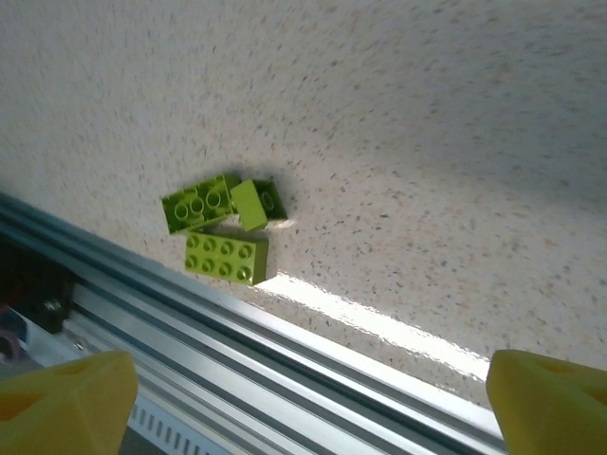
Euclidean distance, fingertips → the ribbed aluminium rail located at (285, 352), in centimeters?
around 20.4 cm

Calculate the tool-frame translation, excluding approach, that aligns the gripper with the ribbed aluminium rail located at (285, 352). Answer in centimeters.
1.7 cm left, 13.9 cm down

